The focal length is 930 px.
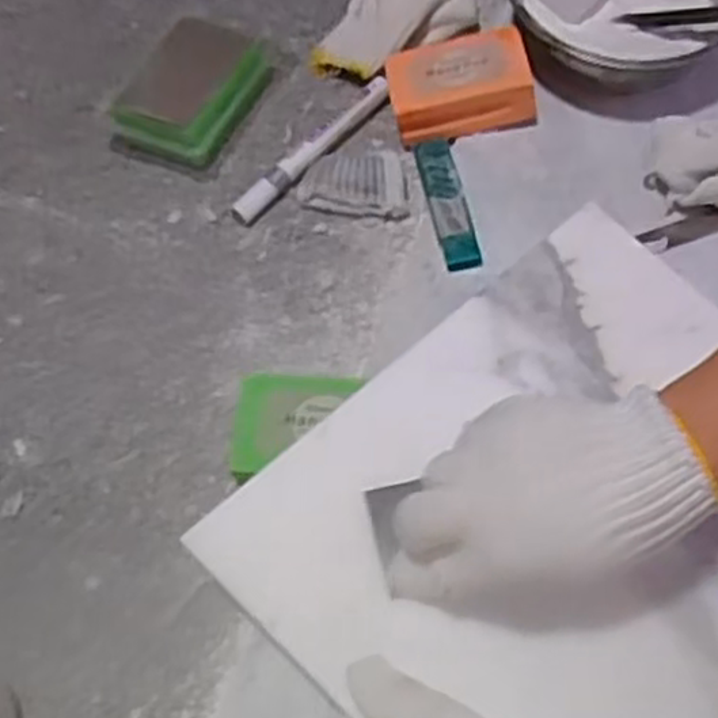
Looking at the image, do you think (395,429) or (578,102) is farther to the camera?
(578,102)

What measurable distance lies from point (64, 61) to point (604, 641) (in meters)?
0.545

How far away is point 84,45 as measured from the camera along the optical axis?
72.8 cm

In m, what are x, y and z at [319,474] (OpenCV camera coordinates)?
(-0.018, 0.060, 0.471)

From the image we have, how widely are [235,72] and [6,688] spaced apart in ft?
1.365

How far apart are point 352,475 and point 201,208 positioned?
0.803 ft

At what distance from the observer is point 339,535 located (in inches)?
18.02

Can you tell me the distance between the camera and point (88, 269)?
2.039 ft

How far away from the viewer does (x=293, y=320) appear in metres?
0.585

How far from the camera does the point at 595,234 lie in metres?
0.544

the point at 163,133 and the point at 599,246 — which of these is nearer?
the point at 599,246

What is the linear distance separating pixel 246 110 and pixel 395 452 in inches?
11.89

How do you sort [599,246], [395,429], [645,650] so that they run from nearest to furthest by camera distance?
1. [645,650]
2. [395,429]
3. [599,246]

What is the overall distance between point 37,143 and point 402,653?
434mm

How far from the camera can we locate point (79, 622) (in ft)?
1.631

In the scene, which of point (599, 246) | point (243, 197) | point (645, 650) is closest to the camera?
point (645, 650)

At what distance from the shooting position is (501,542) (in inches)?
14.88

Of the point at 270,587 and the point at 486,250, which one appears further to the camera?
the point at 486,250

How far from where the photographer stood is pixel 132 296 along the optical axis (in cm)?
60.7

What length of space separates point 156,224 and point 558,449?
347mm

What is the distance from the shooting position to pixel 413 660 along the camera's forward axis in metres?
0.434

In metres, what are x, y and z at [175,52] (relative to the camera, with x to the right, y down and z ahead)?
(-0.112, -0.193, 0.660)

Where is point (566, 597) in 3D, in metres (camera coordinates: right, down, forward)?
(0.094, 0.109, 0.403)
